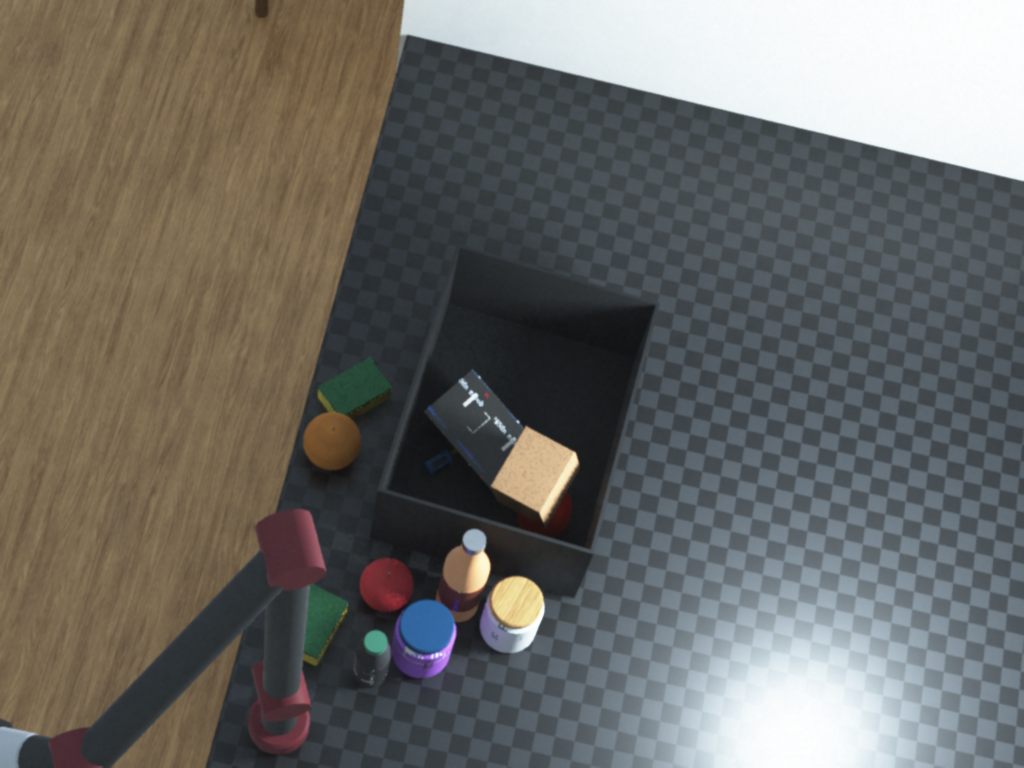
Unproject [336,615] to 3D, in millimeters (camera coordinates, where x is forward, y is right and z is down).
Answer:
(2758, -238, 315)

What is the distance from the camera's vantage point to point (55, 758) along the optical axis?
7.172 ft

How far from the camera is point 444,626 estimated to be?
2.694 meters

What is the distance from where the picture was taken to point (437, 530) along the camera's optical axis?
2.765 meters

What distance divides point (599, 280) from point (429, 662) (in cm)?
69.2

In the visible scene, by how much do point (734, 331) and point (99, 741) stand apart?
4.185 ft

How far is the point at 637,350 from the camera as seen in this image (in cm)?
300.5

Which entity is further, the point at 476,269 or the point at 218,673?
the point at 218,673

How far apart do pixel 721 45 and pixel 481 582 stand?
0.955 meters

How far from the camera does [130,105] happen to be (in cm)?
419.6

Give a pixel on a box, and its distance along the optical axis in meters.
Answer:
(535,476), 2.737 meters

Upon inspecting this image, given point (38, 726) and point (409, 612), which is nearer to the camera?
point (409, 612)

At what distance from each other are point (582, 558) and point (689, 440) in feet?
1.129

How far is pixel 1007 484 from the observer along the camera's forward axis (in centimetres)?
301.3

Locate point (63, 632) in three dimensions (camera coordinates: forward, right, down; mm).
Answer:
(3685, -814, 451)

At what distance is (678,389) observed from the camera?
301.6 cm

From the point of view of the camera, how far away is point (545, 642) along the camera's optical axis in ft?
9.235

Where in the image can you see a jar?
(512, 614)
